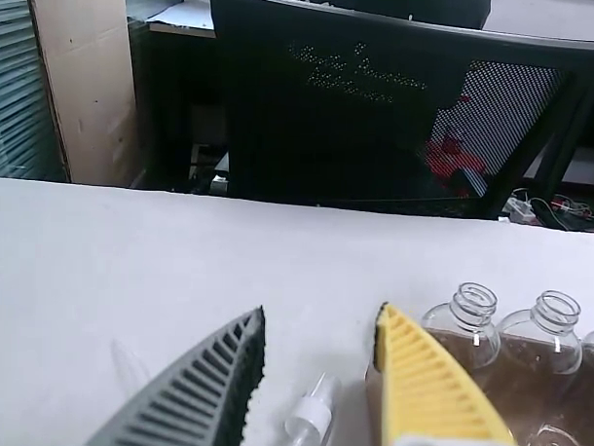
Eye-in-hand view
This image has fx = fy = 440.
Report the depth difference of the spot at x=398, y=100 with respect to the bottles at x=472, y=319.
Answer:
35.7cm
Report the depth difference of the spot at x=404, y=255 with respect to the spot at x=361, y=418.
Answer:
15.2cm
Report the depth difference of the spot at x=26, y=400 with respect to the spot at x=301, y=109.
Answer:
-33.7cm
